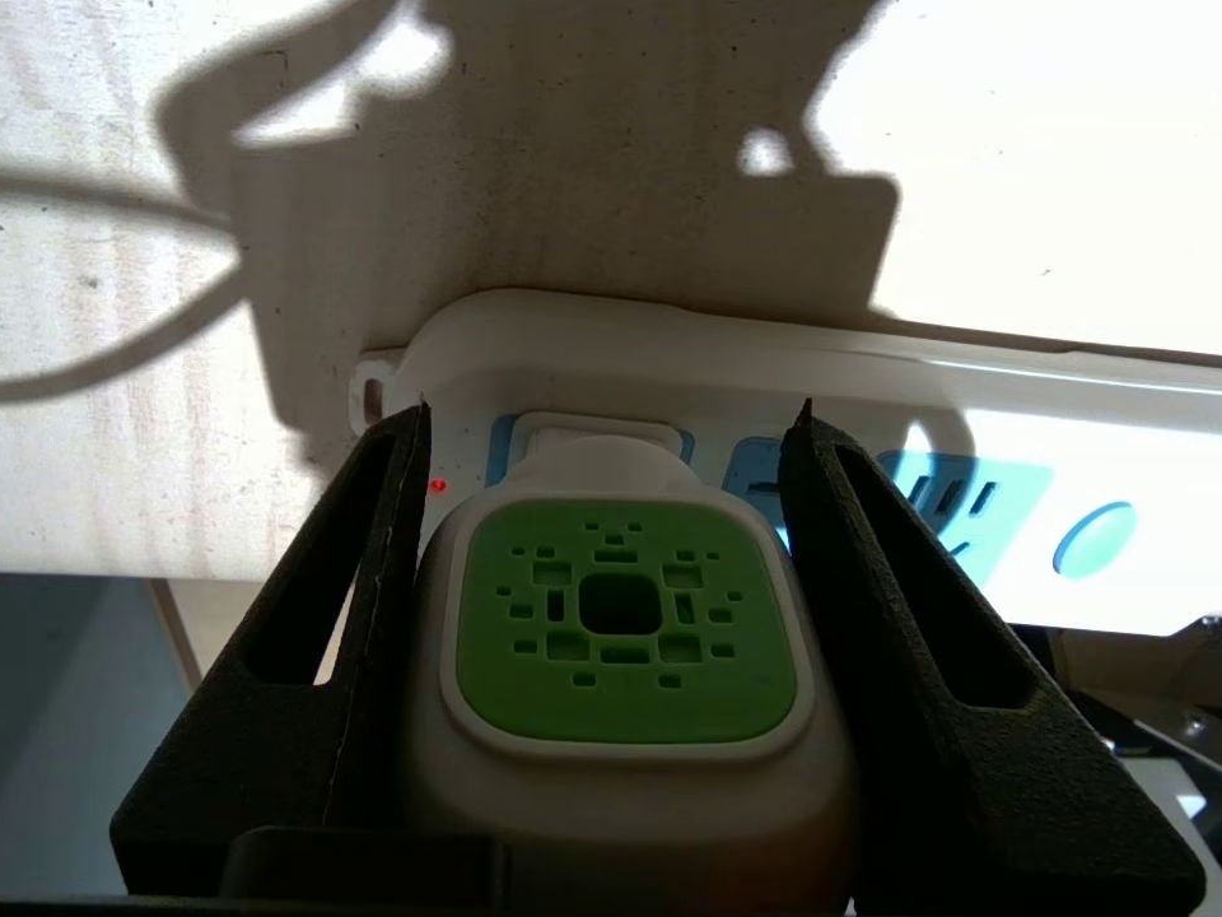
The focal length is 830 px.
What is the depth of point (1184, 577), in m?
0.178
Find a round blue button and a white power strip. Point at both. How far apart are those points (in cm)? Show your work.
Round blue button: pixel (1092, 543), depth ≈ 16.8 cm
White power strip: pixel (1110, 475), depth ≈ 16.0 cm
Difference in the image plane ≈ 1.4 cm
Depth difference = 16.8 - 16.0 = 0.8 cm
Straight-line distance = sqrt(difference in the image plane^2 + depth difference^2) = sqrt(1.4^2 + 0.8^2) = 1.6 cm
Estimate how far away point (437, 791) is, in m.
0.070
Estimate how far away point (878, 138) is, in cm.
14.0
